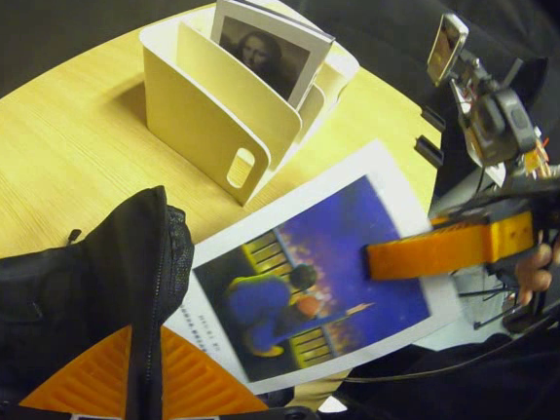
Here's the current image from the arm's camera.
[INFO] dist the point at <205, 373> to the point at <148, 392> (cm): 2.3
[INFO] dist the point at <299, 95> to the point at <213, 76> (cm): 12.4
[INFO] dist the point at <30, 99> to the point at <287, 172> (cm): 48.7
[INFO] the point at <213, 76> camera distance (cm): 40.2
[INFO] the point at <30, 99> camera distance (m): 0.392
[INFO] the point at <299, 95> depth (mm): 413
